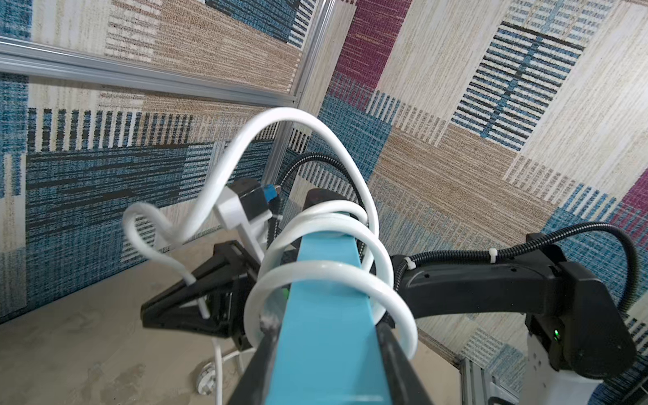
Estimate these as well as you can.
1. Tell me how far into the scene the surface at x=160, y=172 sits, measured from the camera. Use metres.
about 0.549 m
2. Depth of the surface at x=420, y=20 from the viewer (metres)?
about 0.623 m
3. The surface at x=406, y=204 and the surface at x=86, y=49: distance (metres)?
about 0.683 m
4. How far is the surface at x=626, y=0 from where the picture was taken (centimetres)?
about 46.8 cm
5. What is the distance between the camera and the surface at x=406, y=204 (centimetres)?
about 73.8 cm
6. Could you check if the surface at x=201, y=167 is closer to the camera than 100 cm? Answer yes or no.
yes
